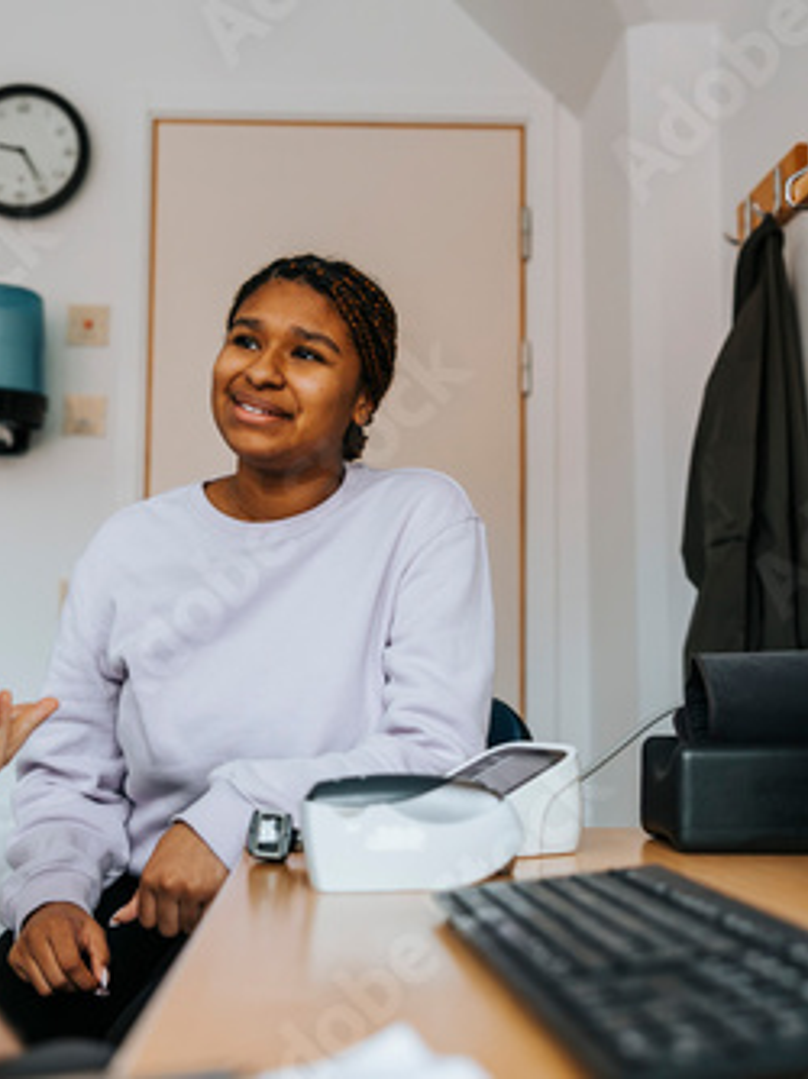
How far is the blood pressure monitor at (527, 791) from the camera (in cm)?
107.3
